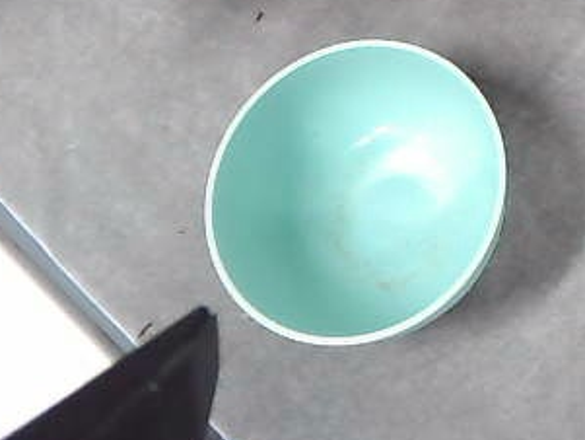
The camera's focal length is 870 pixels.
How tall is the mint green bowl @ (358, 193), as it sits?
5.8 centimetres
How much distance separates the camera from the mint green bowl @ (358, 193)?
38.2 centimetres
